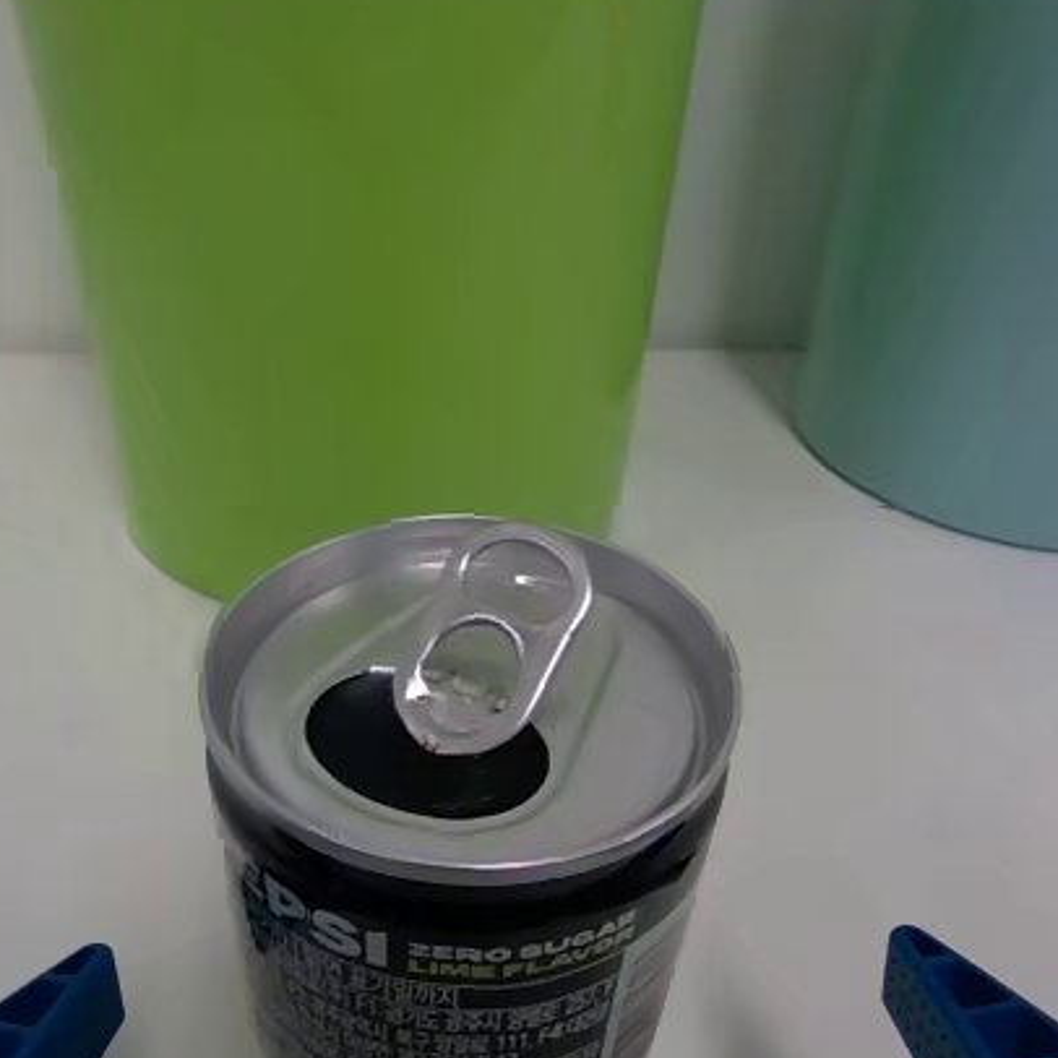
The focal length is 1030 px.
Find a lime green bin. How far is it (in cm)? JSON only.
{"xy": [321, 188], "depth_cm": 19.7}
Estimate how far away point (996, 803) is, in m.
0.232
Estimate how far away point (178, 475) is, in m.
0.252
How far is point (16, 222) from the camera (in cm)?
36.3
